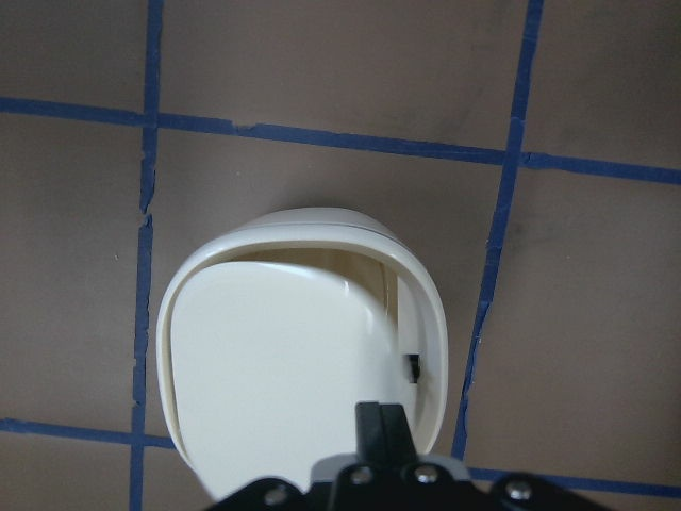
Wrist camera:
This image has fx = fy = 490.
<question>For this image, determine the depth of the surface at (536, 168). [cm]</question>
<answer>33.4 centimeters or so.</answer>
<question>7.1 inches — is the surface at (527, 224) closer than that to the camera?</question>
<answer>no</answer>
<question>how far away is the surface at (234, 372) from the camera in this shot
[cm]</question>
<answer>The surface at (234, 372) sits about 21.0 centimeters away.</answer>
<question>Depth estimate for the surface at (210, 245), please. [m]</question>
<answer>About 0.206 meters.</answer>
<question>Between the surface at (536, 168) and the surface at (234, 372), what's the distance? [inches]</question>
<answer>Roughly 9.5 inches.</answer>
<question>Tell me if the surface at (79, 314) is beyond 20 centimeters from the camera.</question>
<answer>yes</answer>
